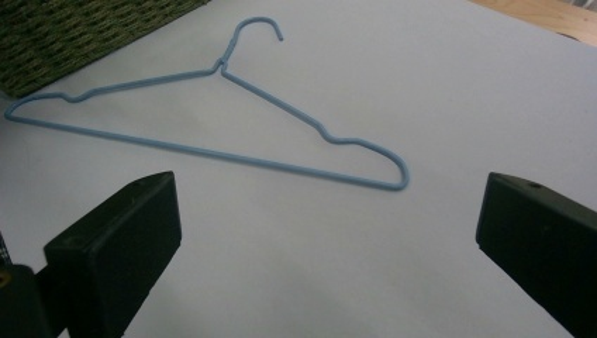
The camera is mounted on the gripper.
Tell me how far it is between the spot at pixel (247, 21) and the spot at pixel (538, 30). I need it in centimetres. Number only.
31.6

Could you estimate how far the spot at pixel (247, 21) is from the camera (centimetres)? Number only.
36.2

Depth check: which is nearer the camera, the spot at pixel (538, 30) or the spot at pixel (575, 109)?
spot at pixel (575, 109)

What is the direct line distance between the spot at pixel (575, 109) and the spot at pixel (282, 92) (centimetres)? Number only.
25.6

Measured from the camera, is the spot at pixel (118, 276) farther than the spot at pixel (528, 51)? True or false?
false

